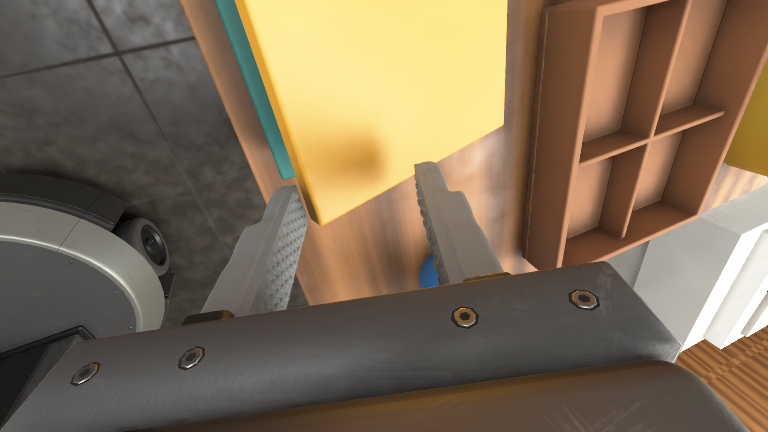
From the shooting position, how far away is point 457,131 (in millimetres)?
188

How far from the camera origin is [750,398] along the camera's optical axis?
1691 mm

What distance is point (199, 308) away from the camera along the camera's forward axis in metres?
1.149

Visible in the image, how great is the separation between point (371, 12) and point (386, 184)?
74mm

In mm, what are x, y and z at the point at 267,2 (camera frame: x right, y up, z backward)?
(-37, 69, -107)

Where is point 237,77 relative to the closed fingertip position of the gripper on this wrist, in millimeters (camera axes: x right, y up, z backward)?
(-82, 78, -61)

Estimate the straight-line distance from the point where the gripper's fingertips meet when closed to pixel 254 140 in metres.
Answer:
0.123

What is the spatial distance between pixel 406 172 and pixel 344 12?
0.077 m

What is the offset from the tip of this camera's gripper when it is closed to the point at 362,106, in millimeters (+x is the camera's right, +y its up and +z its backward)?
(2, 37, 9)

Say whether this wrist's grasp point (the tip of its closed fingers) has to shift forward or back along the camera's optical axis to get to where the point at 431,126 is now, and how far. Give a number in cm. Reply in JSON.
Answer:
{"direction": "forward", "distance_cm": 2.1}

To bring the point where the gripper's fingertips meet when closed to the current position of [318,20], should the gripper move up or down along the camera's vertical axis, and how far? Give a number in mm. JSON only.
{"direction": "up", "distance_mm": 59}

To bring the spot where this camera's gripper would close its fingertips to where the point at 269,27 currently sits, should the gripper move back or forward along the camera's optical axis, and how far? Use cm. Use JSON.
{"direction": "back", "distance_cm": 4.2}

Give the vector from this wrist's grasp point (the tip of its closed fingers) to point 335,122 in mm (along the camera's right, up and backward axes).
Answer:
(-9, 28, 15)

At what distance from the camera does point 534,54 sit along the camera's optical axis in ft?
0.922

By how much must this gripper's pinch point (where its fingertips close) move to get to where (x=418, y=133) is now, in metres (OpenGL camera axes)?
(0.029, 0.031, -0.017)

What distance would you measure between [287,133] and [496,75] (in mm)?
131

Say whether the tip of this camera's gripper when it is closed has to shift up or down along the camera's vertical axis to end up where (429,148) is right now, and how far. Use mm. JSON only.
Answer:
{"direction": "up", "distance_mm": 26}

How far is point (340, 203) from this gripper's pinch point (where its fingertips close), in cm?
1.0

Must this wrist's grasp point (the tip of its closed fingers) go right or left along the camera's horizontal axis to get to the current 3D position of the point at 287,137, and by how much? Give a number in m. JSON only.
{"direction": "left", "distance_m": 0.026}

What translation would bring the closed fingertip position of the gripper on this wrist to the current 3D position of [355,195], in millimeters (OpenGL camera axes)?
(-2, -1, -5)
